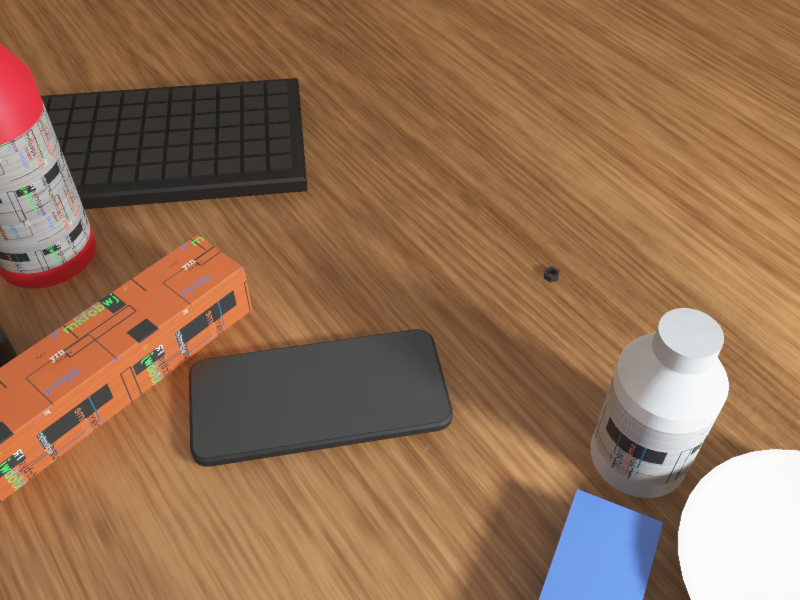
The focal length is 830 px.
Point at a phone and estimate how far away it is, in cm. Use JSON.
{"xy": [316, 397], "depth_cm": 48.7}
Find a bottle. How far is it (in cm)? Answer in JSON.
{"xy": [661, 405], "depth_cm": 39.7}
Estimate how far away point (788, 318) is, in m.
0.539
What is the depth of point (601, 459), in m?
0.456
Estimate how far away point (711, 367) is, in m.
0.394
